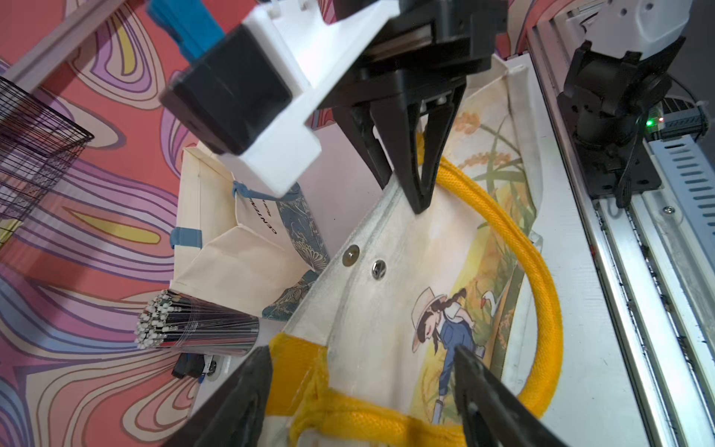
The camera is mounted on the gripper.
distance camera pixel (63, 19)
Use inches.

17.3 inches.

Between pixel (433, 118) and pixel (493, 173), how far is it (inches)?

3.2 inches.

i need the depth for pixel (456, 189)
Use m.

0.185 meters.

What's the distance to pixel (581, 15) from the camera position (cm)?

49.5 centimeters.

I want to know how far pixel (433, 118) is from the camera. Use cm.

16.6 centimeters.

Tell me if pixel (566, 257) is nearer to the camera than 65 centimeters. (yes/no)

Yes.

